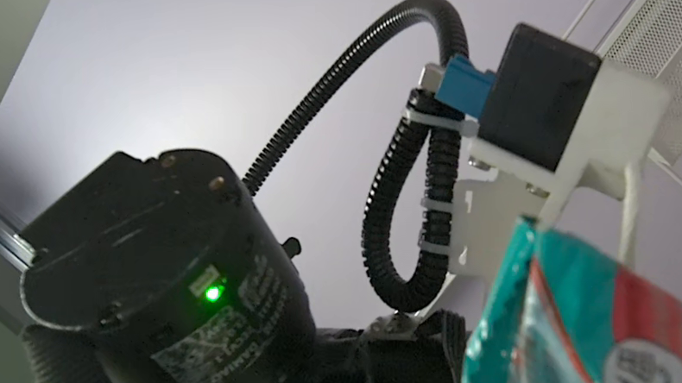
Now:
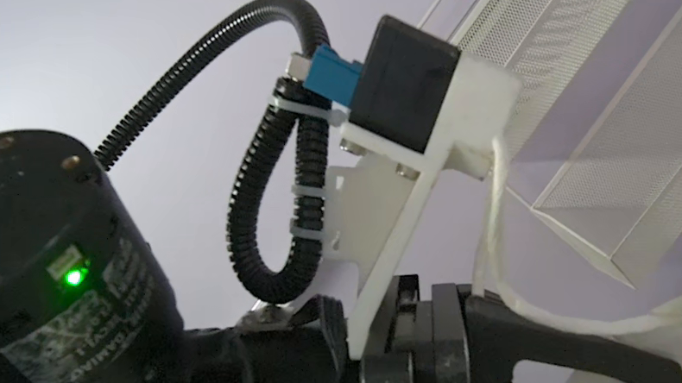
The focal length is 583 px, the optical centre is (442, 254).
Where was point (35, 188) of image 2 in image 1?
[186, 208]
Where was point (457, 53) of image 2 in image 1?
[597, 62]
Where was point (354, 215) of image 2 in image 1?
[482, 231]
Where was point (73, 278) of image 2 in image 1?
[212, 294]
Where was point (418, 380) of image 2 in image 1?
moved
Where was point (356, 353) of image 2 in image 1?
moved
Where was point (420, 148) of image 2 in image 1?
[552, 166]
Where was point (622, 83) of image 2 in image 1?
out of view
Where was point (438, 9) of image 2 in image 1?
out of view
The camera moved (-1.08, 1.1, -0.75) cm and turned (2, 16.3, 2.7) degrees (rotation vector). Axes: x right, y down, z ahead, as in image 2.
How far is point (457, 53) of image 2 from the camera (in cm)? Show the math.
Match in image 1: (597, 62)
Lens distortion: small, but non-square pixels can throw off triangulation
Depth ≈ 16.4 cm
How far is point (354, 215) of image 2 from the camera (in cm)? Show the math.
Match in image 1: (482, 231)
Lens distortion: small
Corrected for the turn = (482, 231) rotated by (-2, -16.3, -2.7) degrees = (313, 253)
Parallax in x = 313 − 354 = -41 px
Pixels from centre = 313 − 442 = -129 px
Depth = (focal length × move right − pixels from centre × move ahead) ÷ parallax = (583 × (-1.08) − (-129) × (-0.75)) ÷ (-41) = (-629.64 − 96.75) ÷ (-41) = -726.39 ÷ (-41) = 17.7 cm
